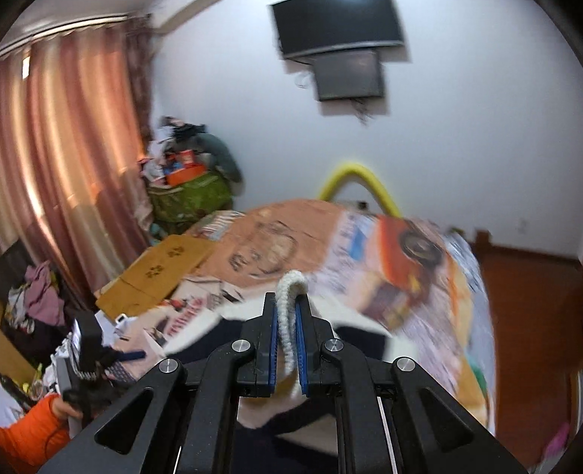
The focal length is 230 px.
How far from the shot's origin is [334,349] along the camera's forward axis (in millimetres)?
75

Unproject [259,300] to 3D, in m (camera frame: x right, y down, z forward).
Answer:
(-0.072, 0.143, 0.509)

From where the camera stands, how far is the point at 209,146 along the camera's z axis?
1.518 m

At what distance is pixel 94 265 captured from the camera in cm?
122.5

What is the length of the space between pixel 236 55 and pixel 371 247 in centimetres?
155.7

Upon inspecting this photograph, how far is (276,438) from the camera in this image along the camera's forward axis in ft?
0.743

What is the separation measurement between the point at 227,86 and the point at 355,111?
930mm

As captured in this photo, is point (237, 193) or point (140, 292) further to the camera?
point (237, 193)

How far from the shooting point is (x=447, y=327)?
0.302m

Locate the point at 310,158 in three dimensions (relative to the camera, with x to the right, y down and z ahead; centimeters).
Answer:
(12.6, -51.6, 147.4)

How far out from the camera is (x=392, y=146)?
120.8 centimetres

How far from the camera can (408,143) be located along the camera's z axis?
3.784 ft

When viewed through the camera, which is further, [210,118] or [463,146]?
[210,118]

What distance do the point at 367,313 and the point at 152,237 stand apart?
1813mm

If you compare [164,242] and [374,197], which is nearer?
[164,242]

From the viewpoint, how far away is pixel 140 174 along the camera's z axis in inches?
63.57

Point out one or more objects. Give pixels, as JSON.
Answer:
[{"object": "ribbed cuff", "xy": [287, 295]}, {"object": "wall-mounted television", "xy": [338, 26]}]

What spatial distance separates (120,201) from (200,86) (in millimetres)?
1100
